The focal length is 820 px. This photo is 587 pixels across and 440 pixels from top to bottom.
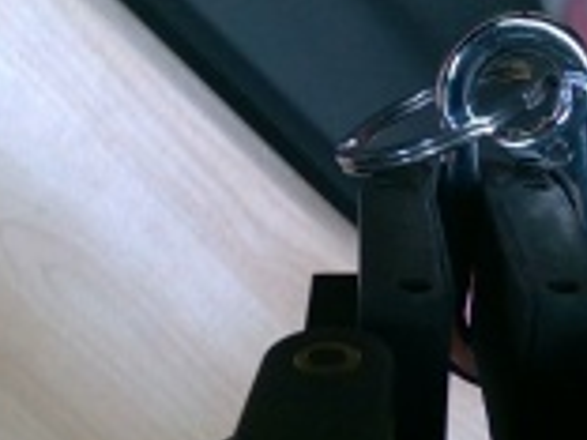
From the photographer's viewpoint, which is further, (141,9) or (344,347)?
(141,9)

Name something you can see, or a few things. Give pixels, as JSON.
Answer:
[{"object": "silver key ring", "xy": [487, 99]}]

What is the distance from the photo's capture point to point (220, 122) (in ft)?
0.913

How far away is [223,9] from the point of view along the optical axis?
0.884ft

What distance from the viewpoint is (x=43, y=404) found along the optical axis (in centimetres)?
30.8

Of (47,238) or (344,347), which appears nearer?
(344,347)

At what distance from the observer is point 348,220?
28.0 centimetres

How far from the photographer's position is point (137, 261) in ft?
0.959

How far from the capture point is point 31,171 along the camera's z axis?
0.951ft

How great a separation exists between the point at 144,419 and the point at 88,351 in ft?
0.104

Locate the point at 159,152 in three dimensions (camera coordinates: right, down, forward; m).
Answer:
(-0.044, -0.023, 0.283)

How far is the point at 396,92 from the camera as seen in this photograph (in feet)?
0.880

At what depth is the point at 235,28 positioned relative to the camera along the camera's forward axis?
0.270m

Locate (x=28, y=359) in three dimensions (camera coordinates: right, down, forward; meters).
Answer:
(-0.093, 0.049, 0.305)

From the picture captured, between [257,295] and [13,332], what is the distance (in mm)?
88

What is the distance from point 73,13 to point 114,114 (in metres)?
0.035

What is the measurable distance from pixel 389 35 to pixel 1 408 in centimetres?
19.2

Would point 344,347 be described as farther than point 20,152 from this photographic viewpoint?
No
